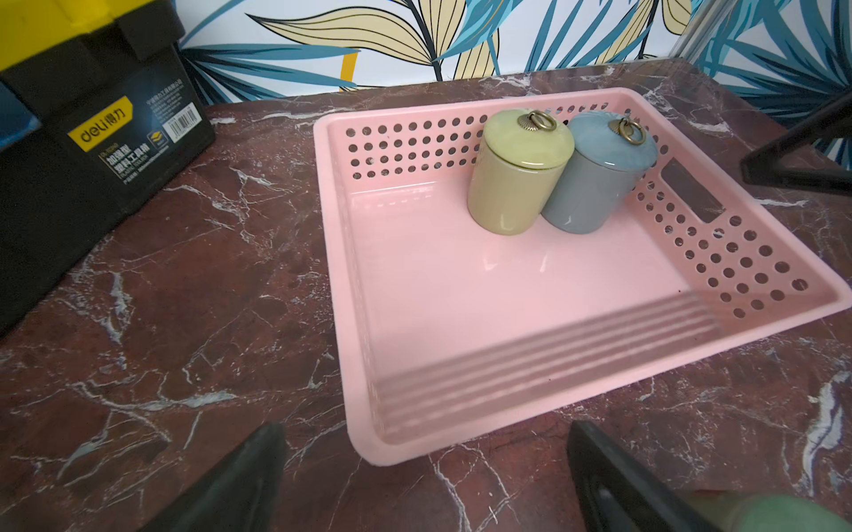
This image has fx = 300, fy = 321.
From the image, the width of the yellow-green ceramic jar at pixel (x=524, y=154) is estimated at 7 cm.
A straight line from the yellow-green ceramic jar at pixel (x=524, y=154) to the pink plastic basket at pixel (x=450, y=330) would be 15 cm long.
